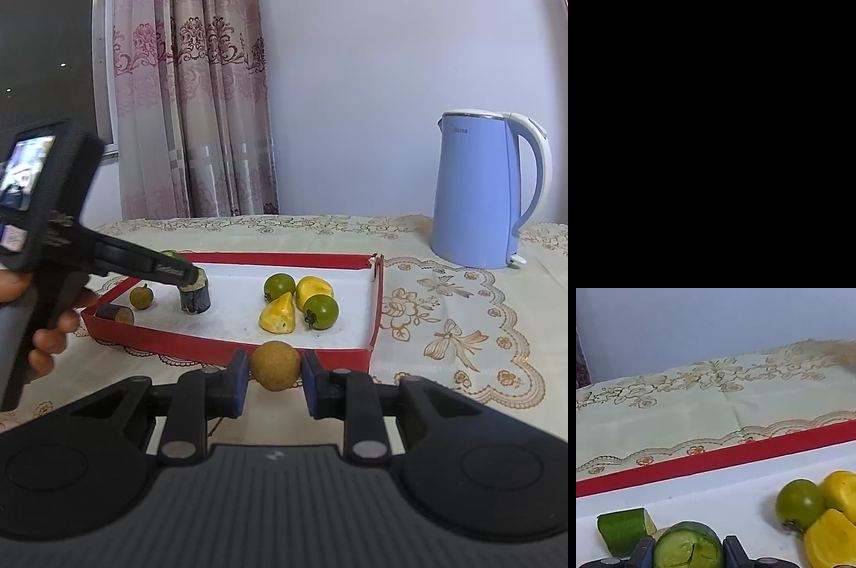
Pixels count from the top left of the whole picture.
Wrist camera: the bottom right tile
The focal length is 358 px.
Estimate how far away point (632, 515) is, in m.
0.243
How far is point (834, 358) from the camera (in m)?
0.515
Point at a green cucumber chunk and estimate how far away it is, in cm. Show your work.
Position in the image: (622, 530)
Opposite edges: (604, 541), (650, 517)
Apparent size = √((650 − 604)² + (541 − 517)²) = 52 px
Real size ≈ 3.7 cm
Distance from the camera = focal length × real size ÷ apparent size = 358 × 3.7 ÷ 52 = 25.5 cm
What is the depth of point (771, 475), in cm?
30.2
